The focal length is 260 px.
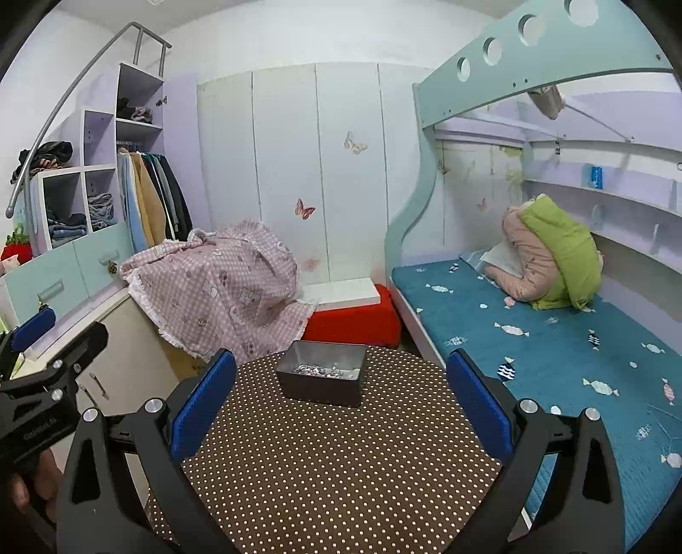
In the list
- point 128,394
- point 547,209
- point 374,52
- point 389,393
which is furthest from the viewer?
point 374,52

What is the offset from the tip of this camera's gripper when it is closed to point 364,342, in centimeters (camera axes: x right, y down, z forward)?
(13.9, 34.9, 141.1)

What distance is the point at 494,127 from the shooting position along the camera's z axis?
54.66 inches

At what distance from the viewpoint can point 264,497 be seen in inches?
9.84

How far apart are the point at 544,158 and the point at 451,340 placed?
1.553 meters

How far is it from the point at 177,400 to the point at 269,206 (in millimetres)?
1613

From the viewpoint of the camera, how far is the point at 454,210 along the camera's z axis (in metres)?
1.639

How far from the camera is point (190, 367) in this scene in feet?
3.561

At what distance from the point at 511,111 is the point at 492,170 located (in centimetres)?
54.1

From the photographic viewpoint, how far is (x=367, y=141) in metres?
1.458

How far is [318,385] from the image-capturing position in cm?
40.5

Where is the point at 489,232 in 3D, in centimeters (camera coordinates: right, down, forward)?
(109.7, -33.5, 170.4)

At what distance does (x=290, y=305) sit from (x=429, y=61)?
1854 millimetres

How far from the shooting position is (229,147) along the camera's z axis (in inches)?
54.75

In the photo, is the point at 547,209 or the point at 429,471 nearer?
the point at 429,471

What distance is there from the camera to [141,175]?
0.974m

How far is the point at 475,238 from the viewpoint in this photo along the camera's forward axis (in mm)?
1714

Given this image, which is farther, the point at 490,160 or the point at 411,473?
the point at 490,160

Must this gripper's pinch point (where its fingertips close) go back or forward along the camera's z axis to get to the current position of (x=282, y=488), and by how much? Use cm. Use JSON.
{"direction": "forward", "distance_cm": 13.7}

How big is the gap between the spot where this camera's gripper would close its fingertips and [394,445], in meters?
0.301

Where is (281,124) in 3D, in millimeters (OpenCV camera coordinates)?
(-357, -932, 1377)

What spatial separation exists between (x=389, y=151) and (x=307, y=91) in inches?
25.33

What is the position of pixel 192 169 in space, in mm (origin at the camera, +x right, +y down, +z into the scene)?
(-921, -674, 1349)

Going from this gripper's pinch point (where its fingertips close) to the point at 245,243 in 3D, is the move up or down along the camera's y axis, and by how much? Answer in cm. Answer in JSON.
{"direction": "up", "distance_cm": 20.3}

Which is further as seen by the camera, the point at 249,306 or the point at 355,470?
the point at 249,306

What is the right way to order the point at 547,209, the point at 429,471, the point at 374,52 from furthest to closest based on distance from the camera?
the point at 374,52, the point at 547,209, the point at 429,471

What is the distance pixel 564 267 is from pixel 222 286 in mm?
1520
